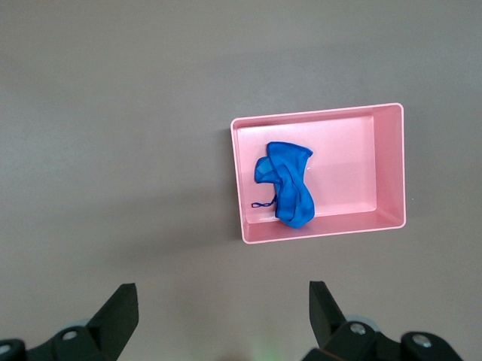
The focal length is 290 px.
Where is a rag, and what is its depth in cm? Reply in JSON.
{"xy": [285, 183], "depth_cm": 61.3}
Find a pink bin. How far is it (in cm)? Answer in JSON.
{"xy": [387, 166], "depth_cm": 59.3}
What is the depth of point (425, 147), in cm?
63.5
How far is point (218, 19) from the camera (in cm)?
59.1
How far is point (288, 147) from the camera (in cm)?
61.6
